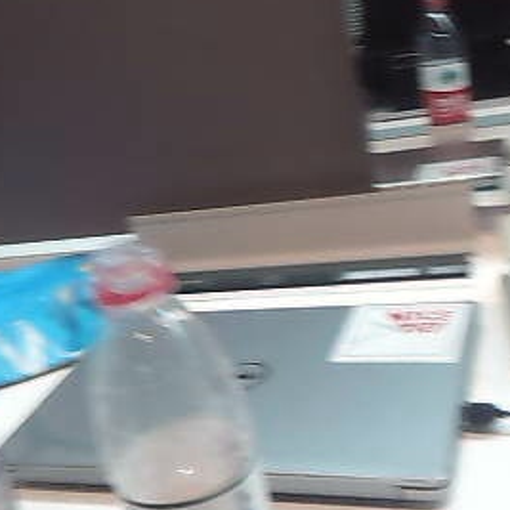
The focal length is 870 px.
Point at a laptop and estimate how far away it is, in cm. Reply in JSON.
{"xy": [356, 388], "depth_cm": 59.6}
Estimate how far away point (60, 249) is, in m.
1.02
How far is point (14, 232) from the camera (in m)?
1.05
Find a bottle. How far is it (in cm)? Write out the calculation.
Position in the image: (169, 407)
Endpoints: (123, 499), (258, 463)
Size in pixels = √((258 - 123)² + (499 - 463)²) = 140 px
Actual size ≈ 5.9 cm
Depth = focal length × actual size / size in pixels = 870 × 5.9 / 140 = 36.7 cm
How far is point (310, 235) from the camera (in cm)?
88.3
